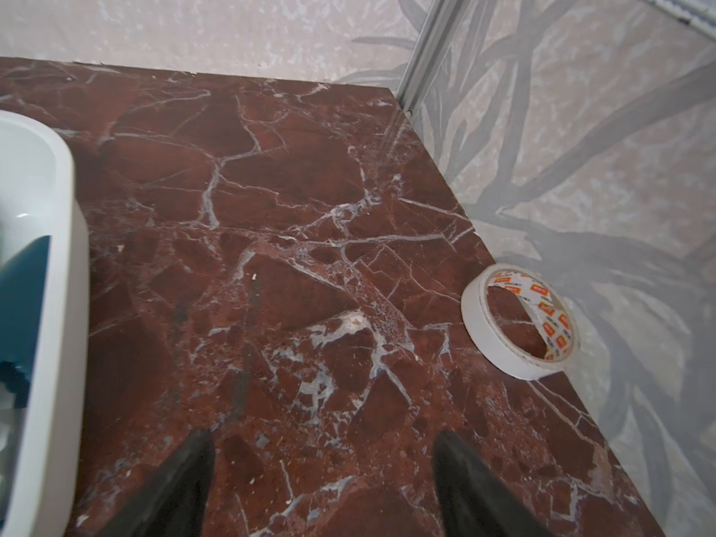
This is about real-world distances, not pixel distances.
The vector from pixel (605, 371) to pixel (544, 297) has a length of 3 in.
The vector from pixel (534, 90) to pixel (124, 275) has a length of 17 in.
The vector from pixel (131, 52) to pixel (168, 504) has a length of 18 in.
